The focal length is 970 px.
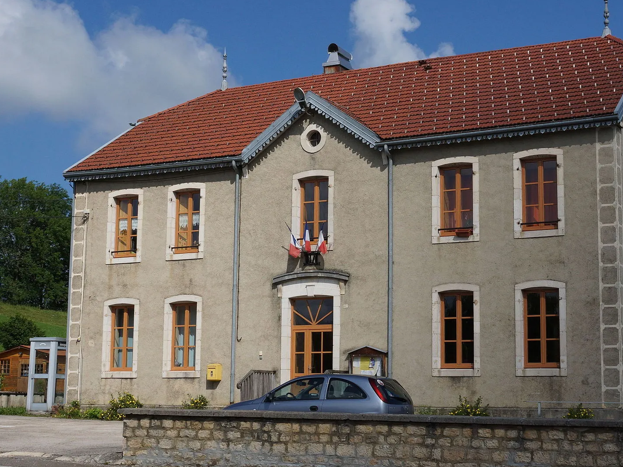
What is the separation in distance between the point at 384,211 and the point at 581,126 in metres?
5.26

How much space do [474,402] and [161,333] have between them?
29.9 feet

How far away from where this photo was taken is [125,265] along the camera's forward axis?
27.6 m

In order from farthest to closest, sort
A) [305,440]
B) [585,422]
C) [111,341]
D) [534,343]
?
[111,341] > [534,343] > [305,440] > [585,422]

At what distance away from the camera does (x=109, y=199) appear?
28.1 meters

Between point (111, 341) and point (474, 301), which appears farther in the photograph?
point (111, 341)

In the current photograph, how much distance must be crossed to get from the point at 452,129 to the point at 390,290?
13.8 feet

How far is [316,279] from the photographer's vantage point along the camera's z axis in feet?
80.8

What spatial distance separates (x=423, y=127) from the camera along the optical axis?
78.1 feet

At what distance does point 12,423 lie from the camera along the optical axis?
2422 cm

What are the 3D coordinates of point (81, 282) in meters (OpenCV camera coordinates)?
(-6.61, 1.40, 28.16)

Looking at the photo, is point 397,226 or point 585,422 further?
point 397,226

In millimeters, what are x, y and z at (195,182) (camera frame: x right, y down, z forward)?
(-3203, -1414, 26803)

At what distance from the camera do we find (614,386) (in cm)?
2084

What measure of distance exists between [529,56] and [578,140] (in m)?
4.68

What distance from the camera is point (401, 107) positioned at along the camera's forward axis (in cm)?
2533

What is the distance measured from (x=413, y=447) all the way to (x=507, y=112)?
460 inches

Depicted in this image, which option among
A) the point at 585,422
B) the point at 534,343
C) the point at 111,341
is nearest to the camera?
the point at 585,422

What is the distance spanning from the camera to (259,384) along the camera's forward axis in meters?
24.5

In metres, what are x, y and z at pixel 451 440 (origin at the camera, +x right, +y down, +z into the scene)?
(1.92, 2.85, 13.15)

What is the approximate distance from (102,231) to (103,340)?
3.15 m

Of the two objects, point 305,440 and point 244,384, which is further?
point 244,384

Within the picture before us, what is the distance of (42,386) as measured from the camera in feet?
94.2
